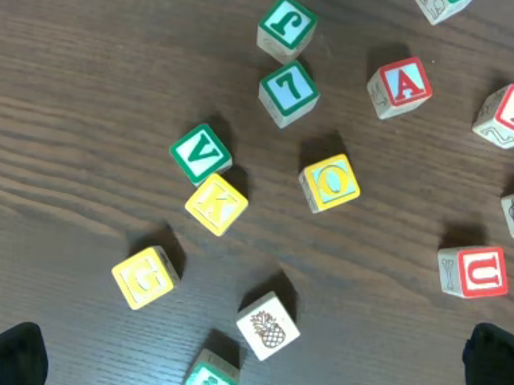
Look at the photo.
For a two-finger grasp, how wide is the pineapple block at [265, 322]? Roughly is fine. Don't use digits.
Answer: three centimetres
For a two-finger grasp, how wide is the yellow cube at [216, 203]? Roughly is fine. Don't use digits.
Answer: three centimetres
Quick one: depth of the yellow cube at [216, 203]? Roughly is fine. Don't use digits.
Answer: twenty-eight centimetres
need distance the pineapple block at [265, 322] to the yellow cube at [216, 203]
Roughly is fine. Don't use digits.
Answer: eight centimetres
